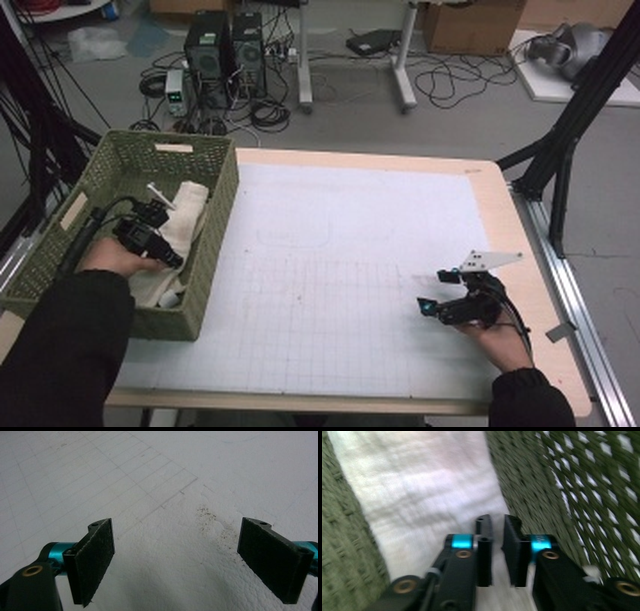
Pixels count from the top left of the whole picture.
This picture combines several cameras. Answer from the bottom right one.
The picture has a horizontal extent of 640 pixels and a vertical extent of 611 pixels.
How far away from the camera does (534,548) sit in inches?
3.03

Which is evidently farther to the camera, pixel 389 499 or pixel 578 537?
pixel 578 537

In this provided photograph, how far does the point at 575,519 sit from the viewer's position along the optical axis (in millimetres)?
129

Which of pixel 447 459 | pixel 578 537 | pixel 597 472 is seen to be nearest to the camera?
pixel 597 472

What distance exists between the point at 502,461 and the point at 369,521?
0.100m

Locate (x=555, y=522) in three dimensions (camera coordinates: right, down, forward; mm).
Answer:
(60, 1, 131)

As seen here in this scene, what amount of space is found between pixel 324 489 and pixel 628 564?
19.5 cm

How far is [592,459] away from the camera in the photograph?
92mm

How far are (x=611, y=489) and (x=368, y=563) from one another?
15.5cm

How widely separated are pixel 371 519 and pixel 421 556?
40 millimetres

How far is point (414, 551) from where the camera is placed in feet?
0.371

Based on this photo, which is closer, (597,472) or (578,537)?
(597,472)

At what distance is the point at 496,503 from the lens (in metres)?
0.121

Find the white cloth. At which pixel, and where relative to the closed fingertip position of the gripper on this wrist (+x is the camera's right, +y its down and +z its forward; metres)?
(419, 487), offset (-0.052, -0.030, -0.002)

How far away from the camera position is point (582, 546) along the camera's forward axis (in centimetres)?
13.5

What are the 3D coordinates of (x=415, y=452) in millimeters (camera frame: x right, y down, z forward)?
(-44, -46, 109)

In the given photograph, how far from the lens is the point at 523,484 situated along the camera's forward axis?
0.125 metres

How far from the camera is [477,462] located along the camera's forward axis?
11.7 cm
